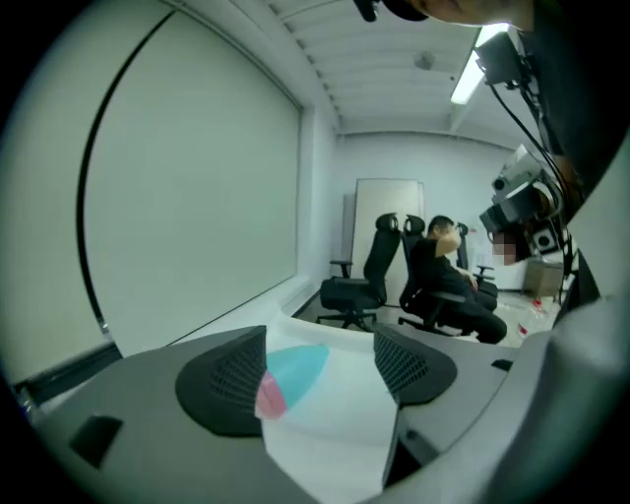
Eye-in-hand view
Determine whether the point at [211, 181] or the point at [392, 120] is closer to the camera. Reply in plain English. Answer: It's the point at [211, 181].
How far away from the viewer does the point at [183, 263] sit? Reply in plain English. Answer: I'd estimate 66.9 cm.
distance from camera to the point at [305, 331]? Reply in plain English. Answer: About 33.2 cm.
Is it the case that the point at [294, 171] lies farther from the camera than the point at [333, 338]? Answer yes or no. Answer: yes
For this image, is the point at [346, 229] less than 100 cm away from the camera? Answer yes or no. Answer: no
